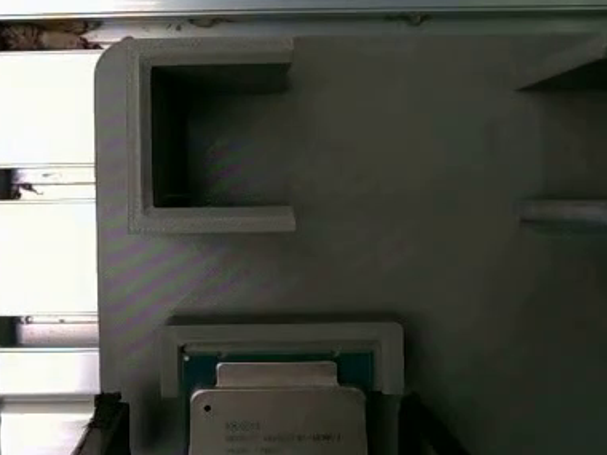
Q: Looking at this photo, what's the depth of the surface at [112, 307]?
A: I'd estimate 16.1cm.
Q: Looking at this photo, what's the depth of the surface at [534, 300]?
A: I'd estimate 16.9cm.
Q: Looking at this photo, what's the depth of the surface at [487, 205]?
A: I'd estimate 16.6cm.
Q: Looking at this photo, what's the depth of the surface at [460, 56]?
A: I'd estimate 16.4cm.
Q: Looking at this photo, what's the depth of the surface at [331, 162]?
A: I'd estimate 16.2cm.
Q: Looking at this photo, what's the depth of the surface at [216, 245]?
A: I'd estimate 16.1cm.
